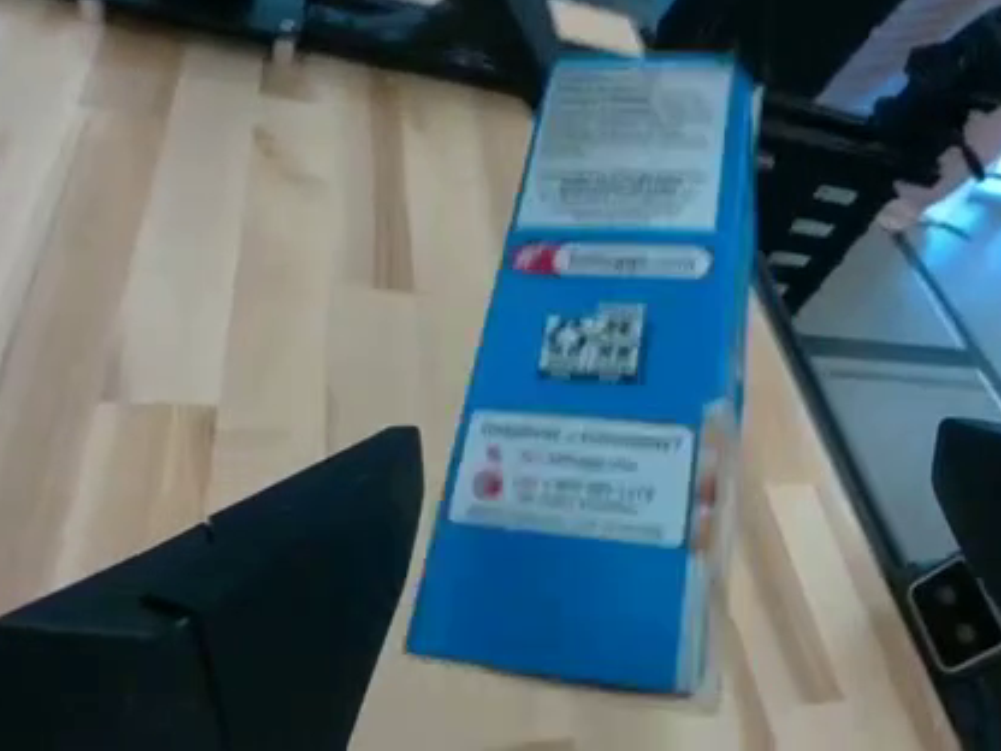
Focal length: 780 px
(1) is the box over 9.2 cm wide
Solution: no
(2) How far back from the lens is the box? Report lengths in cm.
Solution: 11.2
